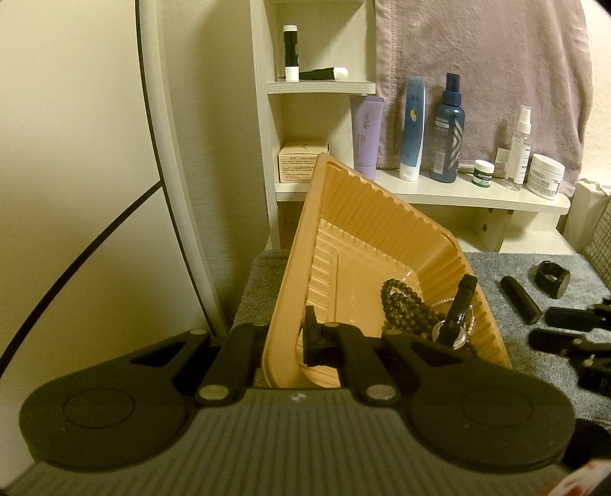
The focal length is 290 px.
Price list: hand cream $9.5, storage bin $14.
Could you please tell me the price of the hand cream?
$9.5
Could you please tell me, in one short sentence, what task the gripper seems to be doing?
The gripper seems to be handling an orange plastic container with beads and other small items in it.
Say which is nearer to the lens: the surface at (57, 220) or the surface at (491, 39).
The surface at (57, 220).
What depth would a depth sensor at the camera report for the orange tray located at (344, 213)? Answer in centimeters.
~33 cm.
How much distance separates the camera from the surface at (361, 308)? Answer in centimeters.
~24 cm.
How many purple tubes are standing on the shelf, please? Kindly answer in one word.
One
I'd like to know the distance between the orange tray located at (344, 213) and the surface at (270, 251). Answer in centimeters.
~12 cm.
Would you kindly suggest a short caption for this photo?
Robot gripper at a tabletop with toiletries
